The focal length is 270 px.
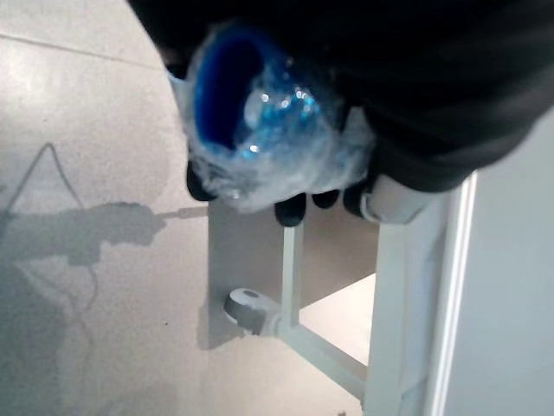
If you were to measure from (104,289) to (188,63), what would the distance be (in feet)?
1.867

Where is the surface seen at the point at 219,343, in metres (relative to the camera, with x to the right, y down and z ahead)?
(-0.165, 0.323, 0.719)

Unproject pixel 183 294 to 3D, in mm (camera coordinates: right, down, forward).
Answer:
(-229, 169, 633)

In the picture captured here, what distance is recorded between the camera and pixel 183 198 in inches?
23.80

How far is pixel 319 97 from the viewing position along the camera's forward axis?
0.080 m

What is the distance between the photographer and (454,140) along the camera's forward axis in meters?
0.066

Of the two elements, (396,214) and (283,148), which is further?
(396,214)

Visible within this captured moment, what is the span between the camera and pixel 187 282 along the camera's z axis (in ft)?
2.085

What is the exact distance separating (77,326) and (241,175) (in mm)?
598

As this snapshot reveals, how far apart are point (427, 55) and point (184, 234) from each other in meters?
0.619

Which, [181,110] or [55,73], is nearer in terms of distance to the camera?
[181,110]

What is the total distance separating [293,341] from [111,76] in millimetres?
638

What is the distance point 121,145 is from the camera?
0.523 metres

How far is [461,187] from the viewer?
0.843 feet

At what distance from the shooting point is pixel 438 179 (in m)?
0.081

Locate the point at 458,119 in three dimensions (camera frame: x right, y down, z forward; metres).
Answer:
(0.039, -0.022, 0.061)

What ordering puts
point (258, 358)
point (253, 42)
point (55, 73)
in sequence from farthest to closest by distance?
point (258, 358), point (55, 73), point (253, 42)

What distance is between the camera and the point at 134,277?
1.833 feet

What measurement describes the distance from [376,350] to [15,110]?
2.063ft

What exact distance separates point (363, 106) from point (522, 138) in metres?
0.039

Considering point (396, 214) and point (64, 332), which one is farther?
point (64, 332)

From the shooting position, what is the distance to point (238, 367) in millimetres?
774

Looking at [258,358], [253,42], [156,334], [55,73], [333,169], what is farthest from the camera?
[258,358]
